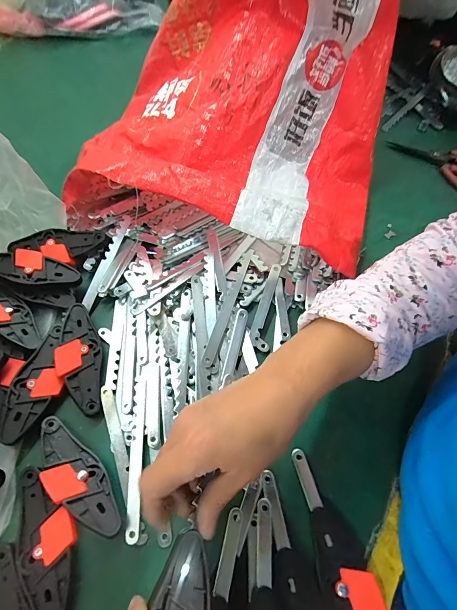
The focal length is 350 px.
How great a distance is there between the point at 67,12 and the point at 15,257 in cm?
50.6

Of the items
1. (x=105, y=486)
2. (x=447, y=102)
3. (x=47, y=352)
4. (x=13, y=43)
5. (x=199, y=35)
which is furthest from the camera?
(x=13, y=43)

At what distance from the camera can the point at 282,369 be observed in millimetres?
260

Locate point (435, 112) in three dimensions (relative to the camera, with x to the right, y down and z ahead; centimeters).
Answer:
(31.9, -29.6, 53.7)

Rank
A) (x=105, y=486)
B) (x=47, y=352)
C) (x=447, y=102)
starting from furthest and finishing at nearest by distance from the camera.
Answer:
(x=447, y=102)
(x=47, y=352)
(x=105, y=486)

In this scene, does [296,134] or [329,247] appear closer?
[329,247]

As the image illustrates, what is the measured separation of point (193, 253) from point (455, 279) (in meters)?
0.279

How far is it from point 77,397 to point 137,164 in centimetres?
25.5

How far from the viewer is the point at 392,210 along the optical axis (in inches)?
19.61

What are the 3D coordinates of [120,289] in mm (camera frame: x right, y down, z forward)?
(-128, -18, 412)

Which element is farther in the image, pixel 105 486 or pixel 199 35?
pixel 199 35

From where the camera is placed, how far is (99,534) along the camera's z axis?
302mm

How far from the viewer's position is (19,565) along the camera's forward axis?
0.292m

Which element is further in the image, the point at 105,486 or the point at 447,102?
the point at 447,102

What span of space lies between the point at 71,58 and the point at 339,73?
51.1 cm

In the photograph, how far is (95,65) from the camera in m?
0.655

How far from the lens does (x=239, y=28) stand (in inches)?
15.85

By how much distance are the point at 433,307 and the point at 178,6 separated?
0.448 m

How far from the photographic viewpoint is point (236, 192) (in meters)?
0.388

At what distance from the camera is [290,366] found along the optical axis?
0.852ft

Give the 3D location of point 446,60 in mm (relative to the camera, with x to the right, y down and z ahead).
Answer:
(336, -376, 537)

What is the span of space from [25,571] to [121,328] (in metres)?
0.230

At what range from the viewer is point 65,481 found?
0.317 metres
